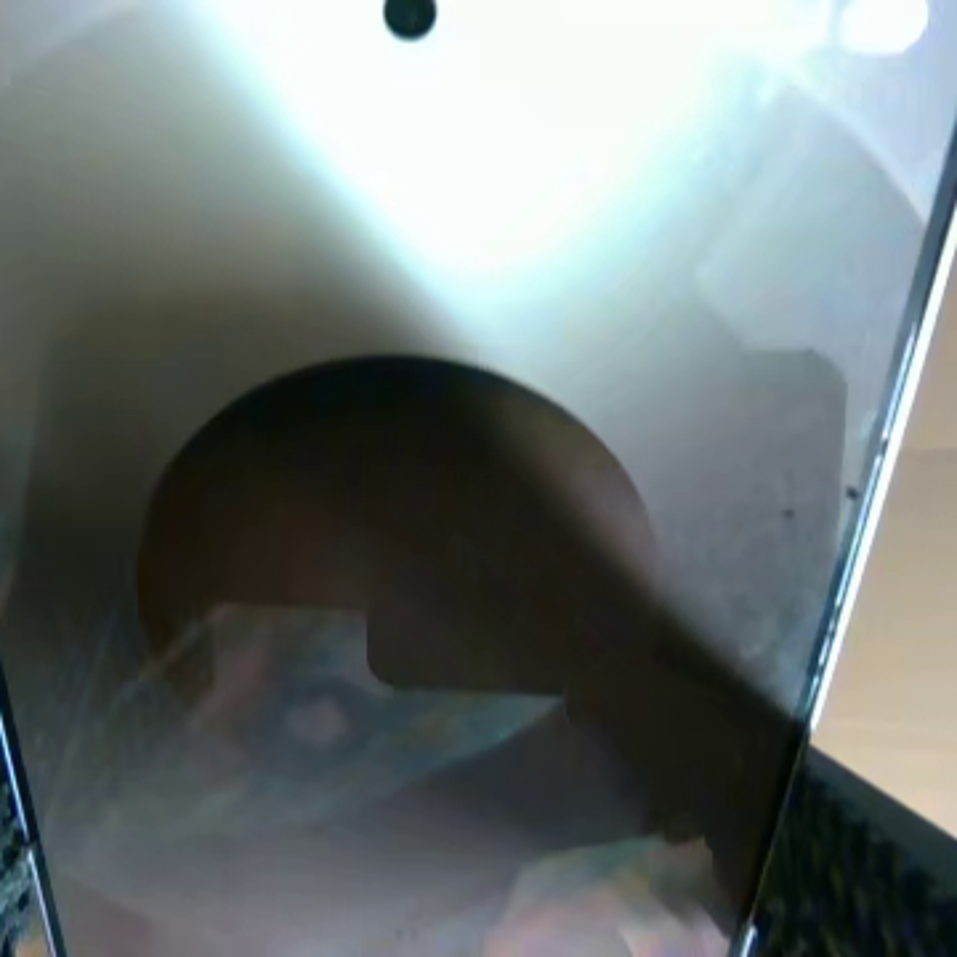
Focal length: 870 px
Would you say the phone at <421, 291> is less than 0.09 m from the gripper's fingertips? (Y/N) Y
